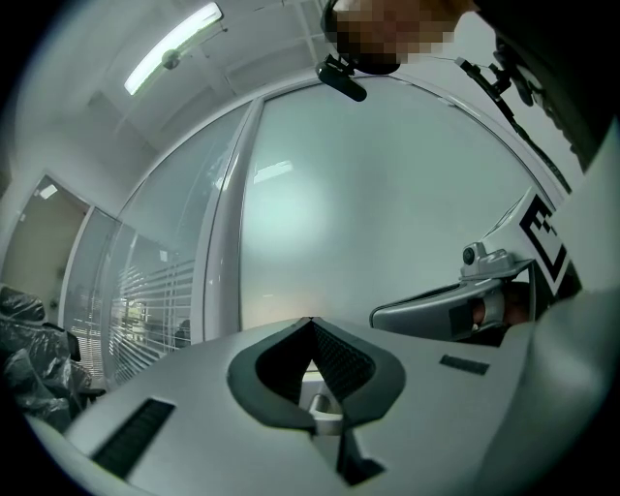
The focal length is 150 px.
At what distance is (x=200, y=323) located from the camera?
0.614 ft

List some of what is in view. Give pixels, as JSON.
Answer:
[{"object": "door", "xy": [388, 213]}]
